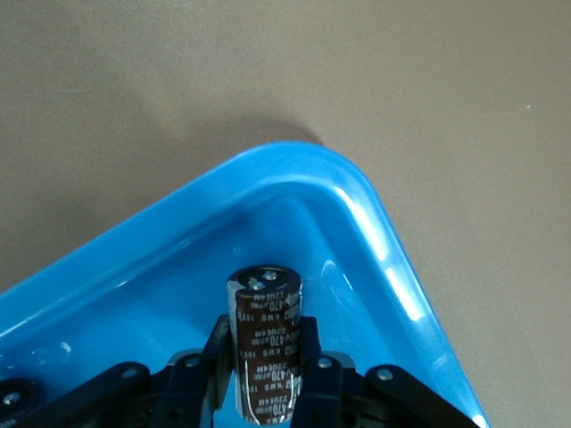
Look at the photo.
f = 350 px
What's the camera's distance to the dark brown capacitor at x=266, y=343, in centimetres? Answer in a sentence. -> The camera sees the dark brown capacitor at x=266, y=343 at a depth of 13cm.
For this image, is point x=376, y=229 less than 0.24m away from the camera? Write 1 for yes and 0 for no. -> 1
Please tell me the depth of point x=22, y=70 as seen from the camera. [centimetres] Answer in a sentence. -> Measured from the camera, point x=22, y=70 is 13cm away.
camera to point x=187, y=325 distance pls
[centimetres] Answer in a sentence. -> The distance from the camera to point x=187, y=325 is 16cm.
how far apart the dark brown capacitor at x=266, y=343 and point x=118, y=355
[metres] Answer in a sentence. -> The direct distance between the dark brown capacitor at x=266, y=343 and point x=118, y=355 works out to 0.08m.
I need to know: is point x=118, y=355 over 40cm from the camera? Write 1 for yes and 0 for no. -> 0
